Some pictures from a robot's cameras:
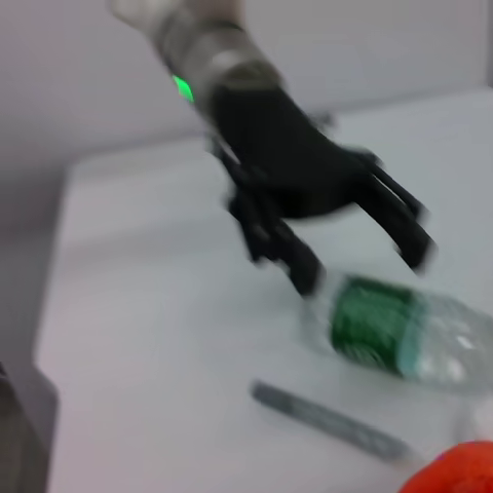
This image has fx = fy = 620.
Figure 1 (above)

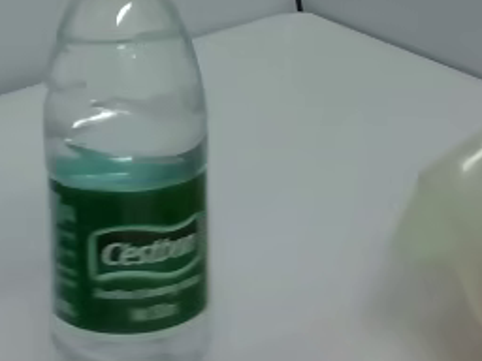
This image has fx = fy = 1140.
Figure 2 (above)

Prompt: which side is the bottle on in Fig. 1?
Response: Right.

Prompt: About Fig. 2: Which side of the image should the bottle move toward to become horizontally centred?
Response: Right.

